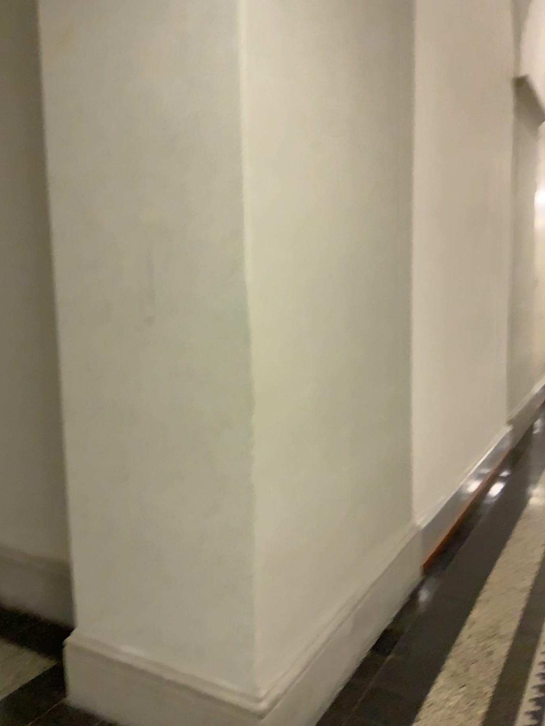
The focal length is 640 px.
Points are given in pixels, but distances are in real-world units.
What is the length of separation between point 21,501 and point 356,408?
1648 mm

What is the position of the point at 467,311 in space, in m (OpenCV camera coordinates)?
(1.35, -0.35, 4.41)

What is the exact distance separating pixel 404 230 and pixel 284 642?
177 cm

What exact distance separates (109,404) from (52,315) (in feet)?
3.12

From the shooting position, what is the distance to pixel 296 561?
2.11m

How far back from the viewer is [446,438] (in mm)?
3598

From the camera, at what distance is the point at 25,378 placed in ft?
9.31

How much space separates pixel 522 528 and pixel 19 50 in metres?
3.63

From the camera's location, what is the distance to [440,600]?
3.02m

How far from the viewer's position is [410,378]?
327 centimetres

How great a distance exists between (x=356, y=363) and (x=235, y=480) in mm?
700

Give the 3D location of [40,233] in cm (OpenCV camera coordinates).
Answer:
(-100, -56, 277)

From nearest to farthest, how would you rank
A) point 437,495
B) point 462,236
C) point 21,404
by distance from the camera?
1. point 21,404
2. point 437,495
3. point 462,236

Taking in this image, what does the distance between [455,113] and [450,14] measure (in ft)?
1.61

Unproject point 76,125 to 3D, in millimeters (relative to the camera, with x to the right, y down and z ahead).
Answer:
(-613, -744, 1995)

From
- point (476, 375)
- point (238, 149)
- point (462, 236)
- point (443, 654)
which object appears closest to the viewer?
point (238, 149)

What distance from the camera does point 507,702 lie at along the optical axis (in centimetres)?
220

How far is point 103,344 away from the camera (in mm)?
2054

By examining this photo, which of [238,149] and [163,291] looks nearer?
[238,149]

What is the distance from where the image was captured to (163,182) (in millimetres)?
1852

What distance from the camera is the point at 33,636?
268cm

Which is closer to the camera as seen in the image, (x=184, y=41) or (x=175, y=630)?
(x=184, y=41)

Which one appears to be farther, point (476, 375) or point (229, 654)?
point (476, 375)
